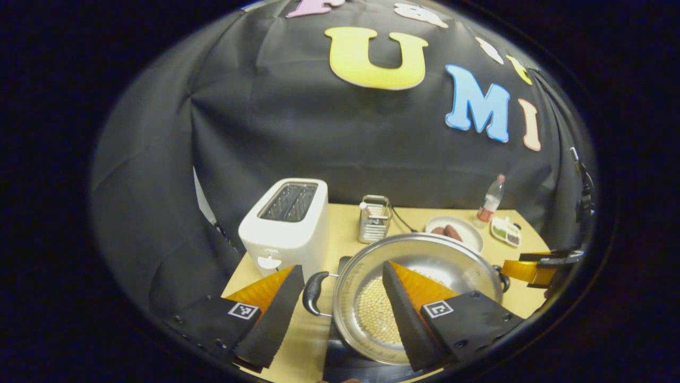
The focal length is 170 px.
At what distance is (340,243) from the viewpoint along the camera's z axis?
1.452ft

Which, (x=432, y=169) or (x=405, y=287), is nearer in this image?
(x=405, y=287)

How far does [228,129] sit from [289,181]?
0.365m

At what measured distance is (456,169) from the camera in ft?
1.660

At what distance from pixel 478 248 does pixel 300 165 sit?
66.4 centimetres

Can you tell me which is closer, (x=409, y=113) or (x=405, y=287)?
(x=405, y=287)

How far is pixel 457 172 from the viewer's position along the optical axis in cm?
51.1

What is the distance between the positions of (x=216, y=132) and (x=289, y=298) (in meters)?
0.646

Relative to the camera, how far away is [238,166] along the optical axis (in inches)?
21.72

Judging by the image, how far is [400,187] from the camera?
1.879 ft

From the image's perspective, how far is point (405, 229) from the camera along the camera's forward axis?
483 millimetres

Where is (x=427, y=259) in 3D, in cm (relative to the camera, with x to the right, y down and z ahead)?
(16.0, 13.7, 26.0)

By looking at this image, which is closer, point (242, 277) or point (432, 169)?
point (242, 277)

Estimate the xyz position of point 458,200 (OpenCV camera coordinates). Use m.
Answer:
(0.489, 0.034, 0.573)

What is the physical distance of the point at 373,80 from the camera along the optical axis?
38.2cm

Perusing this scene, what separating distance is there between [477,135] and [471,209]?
0.365 meters

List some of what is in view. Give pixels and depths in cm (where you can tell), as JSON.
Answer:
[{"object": "black induction cooktop", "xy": [340, 364]}, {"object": "white toaster", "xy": [287, 229], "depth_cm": 24.8}, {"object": "wire utensil rack", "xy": [374, 218]}, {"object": "steel pot", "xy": [361, 276]}]

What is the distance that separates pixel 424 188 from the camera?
0.563 metres
